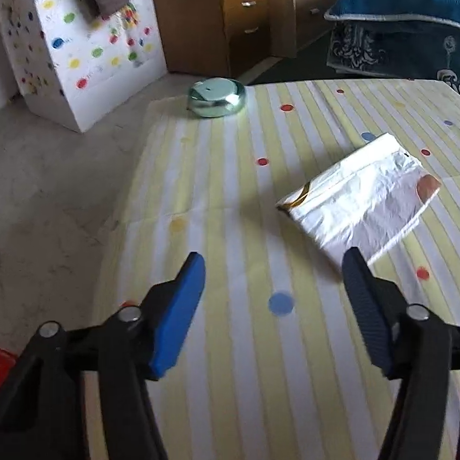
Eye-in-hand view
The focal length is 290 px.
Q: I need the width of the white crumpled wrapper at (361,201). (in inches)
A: Around 2.8 in
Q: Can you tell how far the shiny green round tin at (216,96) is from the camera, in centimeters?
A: Around 29.2 cm
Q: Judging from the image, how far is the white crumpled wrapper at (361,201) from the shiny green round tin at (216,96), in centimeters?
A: Around 18.8 cm
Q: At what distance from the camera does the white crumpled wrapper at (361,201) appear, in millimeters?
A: Around 195 mm
